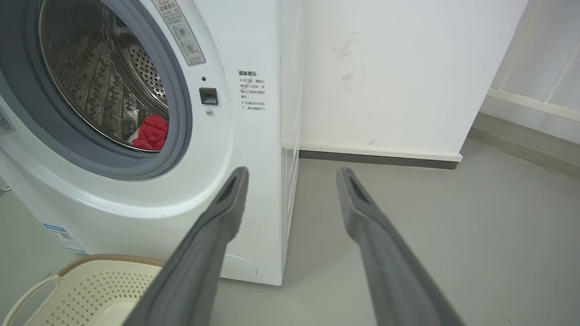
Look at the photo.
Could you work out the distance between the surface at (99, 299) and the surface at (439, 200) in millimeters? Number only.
1063

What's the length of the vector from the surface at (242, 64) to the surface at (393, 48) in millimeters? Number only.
678

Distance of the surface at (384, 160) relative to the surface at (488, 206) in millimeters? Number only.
400

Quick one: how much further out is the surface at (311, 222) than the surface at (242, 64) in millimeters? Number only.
483

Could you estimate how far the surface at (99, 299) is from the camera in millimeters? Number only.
487

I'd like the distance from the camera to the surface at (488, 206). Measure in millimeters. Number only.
782

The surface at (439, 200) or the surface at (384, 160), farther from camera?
surface at (384, 160)

